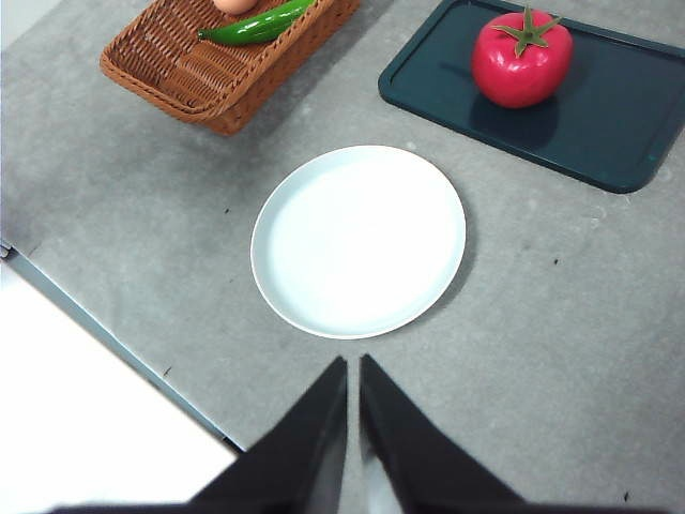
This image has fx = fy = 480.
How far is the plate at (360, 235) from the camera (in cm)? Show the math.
Actual size: about 18.5 cm
Opposite edges: (252, 242), (465, 242)
Size in the image = 465 - 252 = 213 px
Depth = focal length * actual size / size in the image = 480 * 18.5 / 213 = 41.7 cm
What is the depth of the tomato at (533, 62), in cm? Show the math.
Actual size: about 7.9 cm
Opposite edges: (475, 43), (566, 73)
Size in the image = sqrt((566 - 475)^2 + (73 - 43)^2) = 96 px
Depth = focal length * actual size / size in the image = 480 * 7.9 / 96 = 39.5 cm
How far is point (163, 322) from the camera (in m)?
0.431
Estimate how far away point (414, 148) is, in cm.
45.9
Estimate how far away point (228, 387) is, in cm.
39.1
